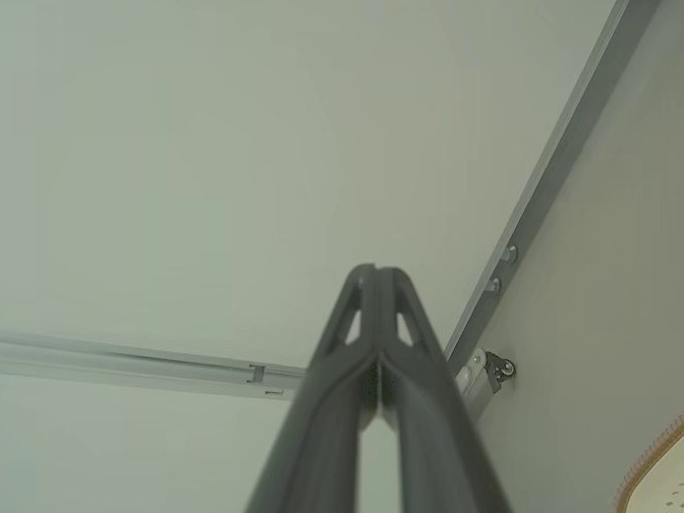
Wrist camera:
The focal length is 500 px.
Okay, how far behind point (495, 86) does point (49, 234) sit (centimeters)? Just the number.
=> 13.8
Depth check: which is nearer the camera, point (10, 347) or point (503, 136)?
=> point (503, 136)
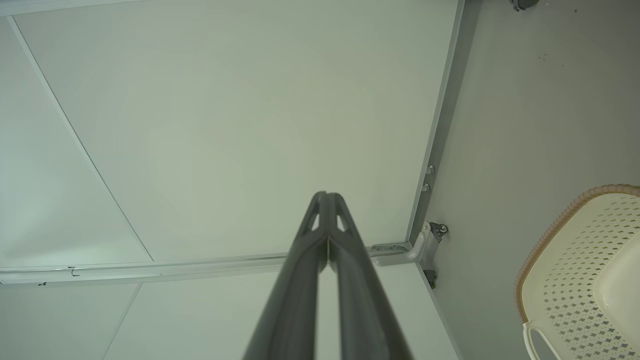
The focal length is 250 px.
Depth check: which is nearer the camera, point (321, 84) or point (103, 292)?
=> point (321, 84)
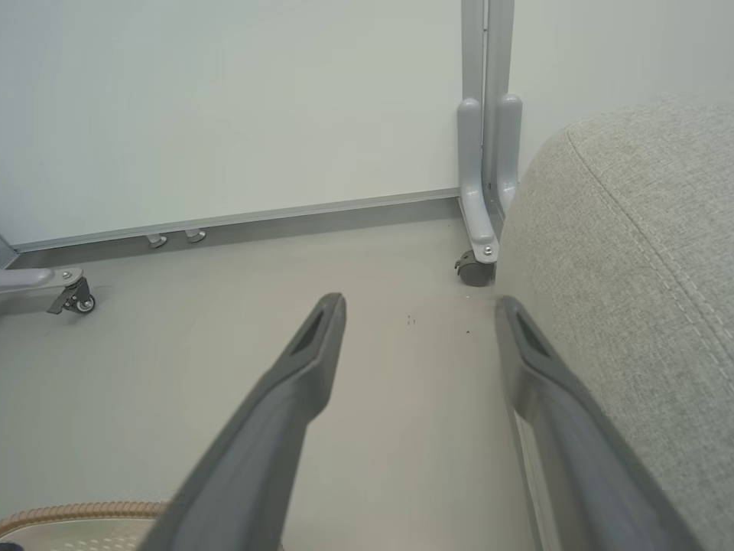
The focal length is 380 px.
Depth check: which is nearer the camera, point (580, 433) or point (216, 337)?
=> point (580, 433)
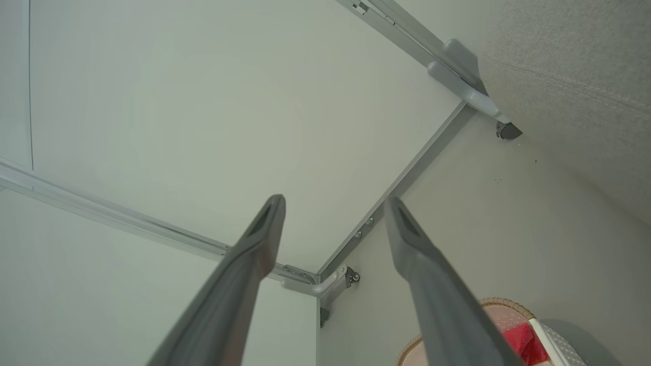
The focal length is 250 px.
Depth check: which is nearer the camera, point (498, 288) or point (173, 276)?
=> point (498, 288)
